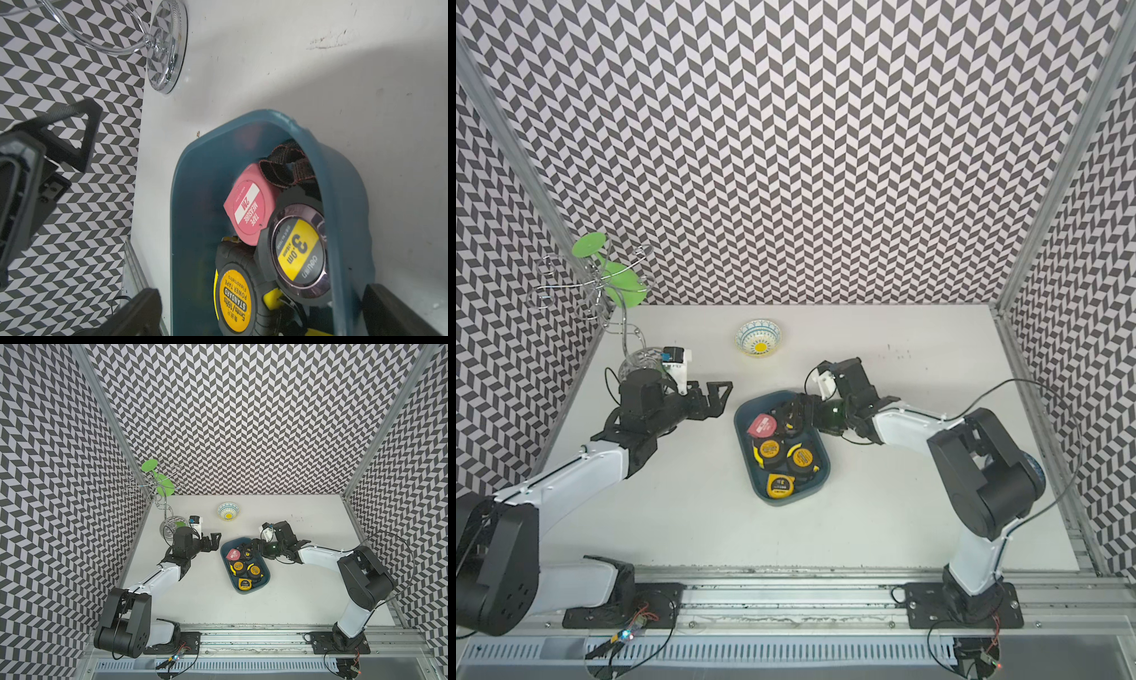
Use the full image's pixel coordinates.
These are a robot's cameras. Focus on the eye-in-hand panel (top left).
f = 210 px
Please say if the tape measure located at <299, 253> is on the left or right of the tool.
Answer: right
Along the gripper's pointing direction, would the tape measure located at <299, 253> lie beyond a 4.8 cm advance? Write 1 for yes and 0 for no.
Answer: 0
